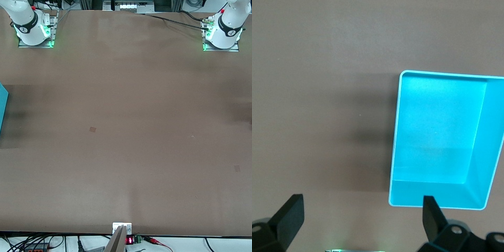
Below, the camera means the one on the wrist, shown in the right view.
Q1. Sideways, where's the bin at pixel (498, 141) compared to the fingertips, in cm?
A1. right: 28.3 centimeters

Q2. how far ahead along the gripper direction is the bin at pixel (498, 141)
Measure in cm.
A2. approx. 28.8 centimeters

